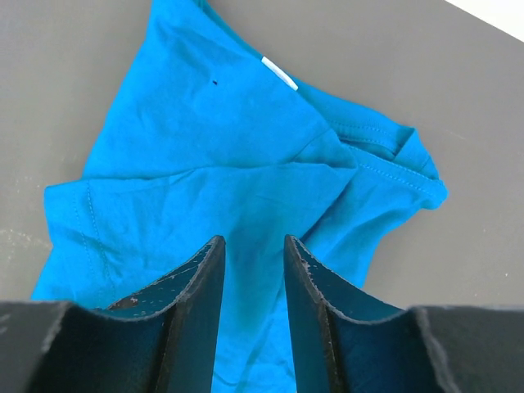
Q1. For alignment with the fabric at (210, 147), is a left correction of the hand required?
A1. Yes.

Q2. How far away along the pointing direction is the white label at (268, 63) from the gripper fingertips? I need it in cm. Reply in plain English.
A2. In the gripper's forward direction, the gap from the tips to the white label at (268, 63) measures 10.2 cm.

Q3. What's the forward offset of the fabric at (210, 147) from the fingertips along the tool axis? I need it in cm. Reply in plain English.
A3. The approach-axis offset between the TCP and the fabric at (210, 147) is 6.1 cm.

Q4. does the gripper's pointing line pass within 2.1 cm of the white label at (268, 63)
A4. No.

